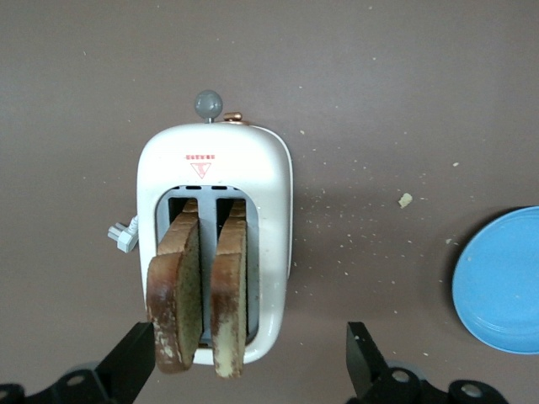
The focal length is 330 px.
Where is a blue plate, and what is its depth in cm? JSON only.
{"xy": [497, 273], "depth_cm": 42.4}
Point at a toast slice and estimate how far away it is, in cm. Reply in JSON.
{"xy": [229, 294], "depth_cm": 20.8}
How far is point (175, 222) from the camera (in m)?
0.266
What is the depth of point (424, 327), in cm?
45.2
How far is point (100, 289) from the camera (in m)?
0.475
